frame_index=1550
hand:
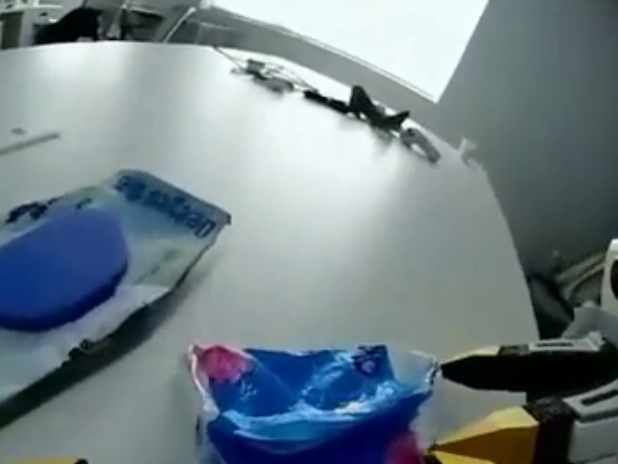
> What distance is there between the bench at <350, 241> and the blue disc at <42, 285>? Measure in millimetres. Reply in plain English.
My estimate is 270 mm.
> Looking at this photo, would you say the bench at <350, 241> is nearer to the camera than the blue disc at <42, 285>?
No
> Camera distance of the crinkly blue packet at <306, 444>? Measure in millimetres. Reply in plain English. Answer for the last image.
It's 135 mm away.
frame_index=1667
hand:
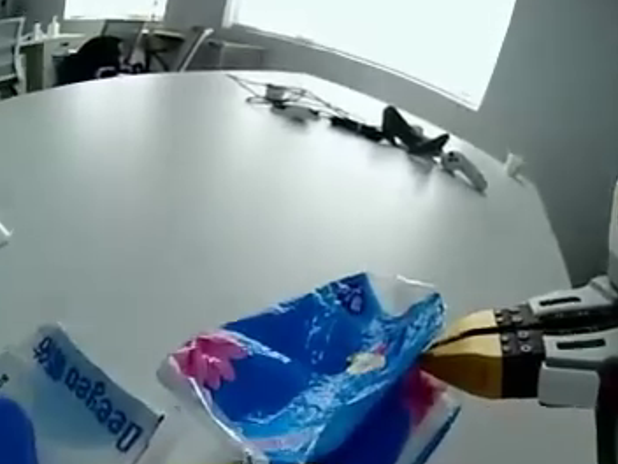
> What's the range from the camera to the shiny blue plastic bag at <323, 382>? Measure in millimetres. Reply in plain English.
Looks like 135 mm.
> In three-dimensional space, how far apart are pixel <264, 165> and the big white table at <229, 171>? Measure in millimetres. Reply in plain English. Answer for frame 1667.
I get 63 mm.
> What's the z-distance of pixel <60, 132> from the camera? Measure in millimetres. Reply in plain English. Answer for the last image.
Maybe 475 mm.
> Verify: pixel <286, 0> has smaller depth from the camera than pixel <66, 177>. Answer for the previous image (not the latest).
No
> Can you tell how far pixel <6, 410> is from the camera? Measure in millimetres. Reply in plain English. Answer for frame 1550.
106 mm or so.
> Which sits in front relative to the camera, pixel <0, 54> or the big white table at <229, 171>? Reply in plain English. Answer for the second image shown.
Should be the big white table at <229, 171>.
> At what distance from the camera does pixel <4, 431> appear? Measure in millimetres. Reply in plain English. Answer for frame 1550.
I'd estimate 98 mm.
